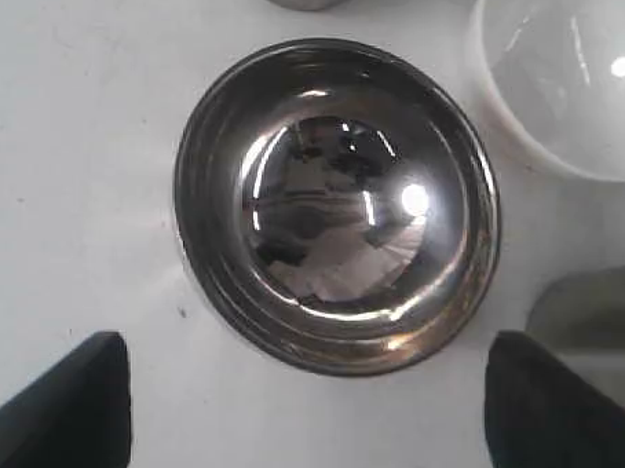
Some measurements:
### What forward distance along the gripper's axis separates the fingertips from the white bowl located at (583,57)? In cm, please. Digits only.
26.2

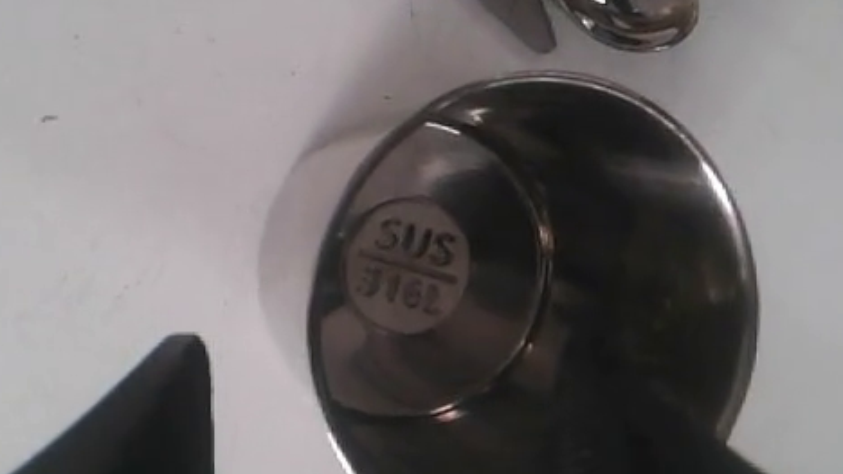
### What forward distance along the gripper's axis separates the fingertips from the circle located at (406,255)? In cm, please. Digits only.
10.1

